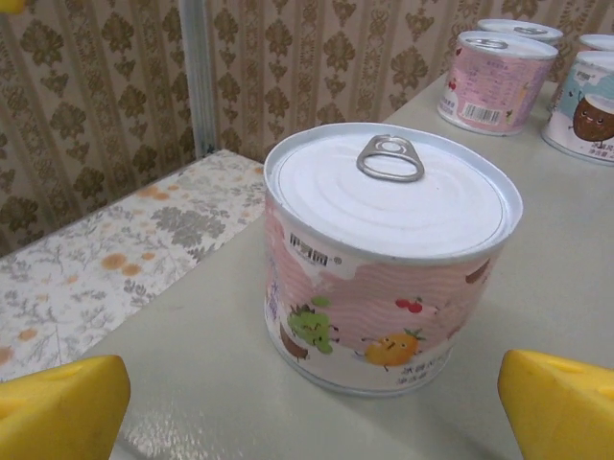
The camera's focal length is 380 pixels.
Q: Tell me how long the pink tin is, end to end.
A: Around 9.4 cm, longest side.
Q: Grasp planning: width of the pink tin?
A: About 6.4 cm across.
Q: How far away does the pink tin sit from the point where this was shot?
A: Looks like 8.5 cm.
